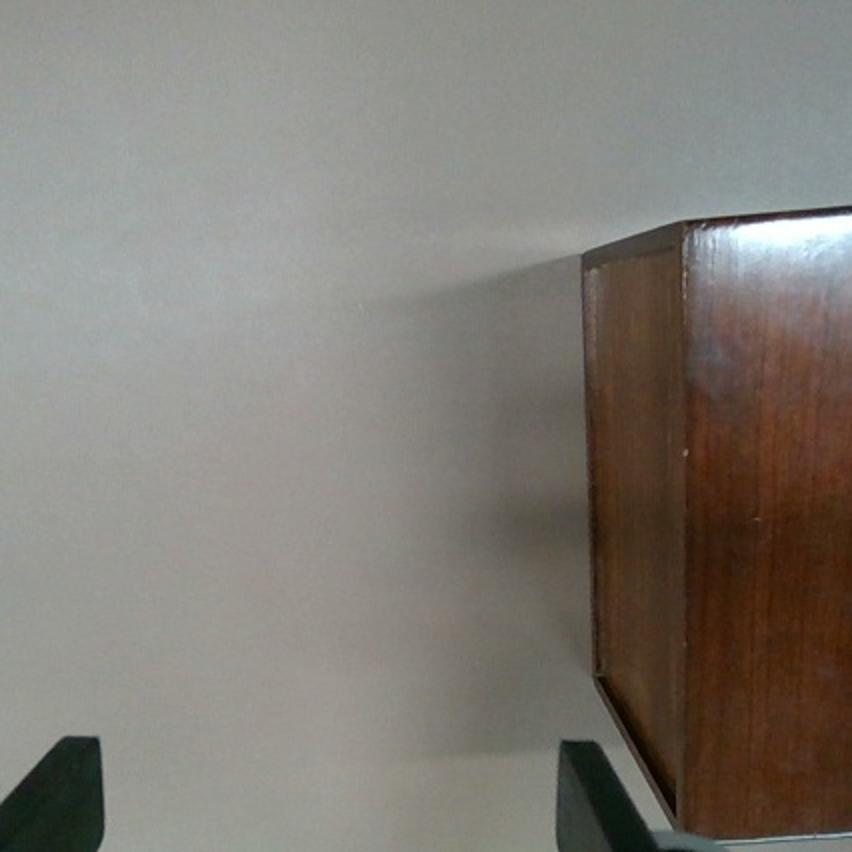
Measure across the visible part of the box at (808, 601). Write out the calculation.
True size ≈ 33.5 cm
Endpoints: (795, 214), (816, 830)
Apparent size = sqrt((816 - 795)^2 + (830 - 214)^2) = 616 px
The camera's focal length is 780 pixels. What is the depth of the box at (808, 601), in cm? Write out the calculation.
Distance = focal length * true size / apparent size = 780 * 33.5 / 616 = 42.4 cm
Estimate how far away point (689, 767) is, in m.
0.432
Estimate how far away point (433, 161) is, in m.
0.564
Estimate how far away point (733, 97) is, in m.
0.549
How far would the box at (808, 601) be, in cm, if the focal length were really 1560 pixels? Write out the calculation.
Distance = focal length * true size / apparent size = 1560 * 33.5 / 616 = 84.8 cm
